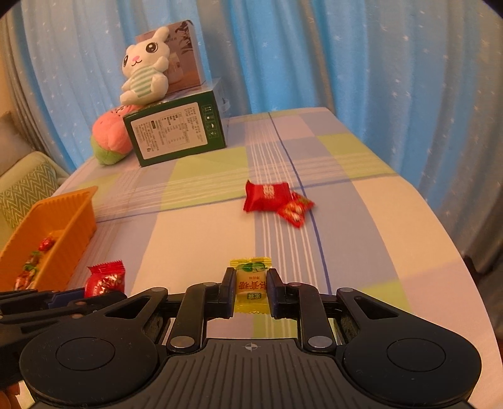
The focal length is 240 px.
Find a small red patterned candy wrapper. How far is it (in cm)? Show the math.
Position in the image: (262, 198)
Endpoints: (246, 196), (291, 198)
Size in the image = √((291 - 246)² + (198 - 196)²) = 45 px
Real size ≈ 5.8 cm
Distance from the camera = focal length × real size / size in the image = 240 × 5.8 / 45 = 30.9 cm
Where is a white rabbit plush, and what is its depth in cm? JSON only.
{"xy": [145, 61], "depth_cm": 38.3}
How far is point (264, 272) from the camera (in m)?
0.144
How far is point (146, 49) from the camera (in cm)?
37.3
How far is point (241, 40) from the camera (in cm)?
55.9
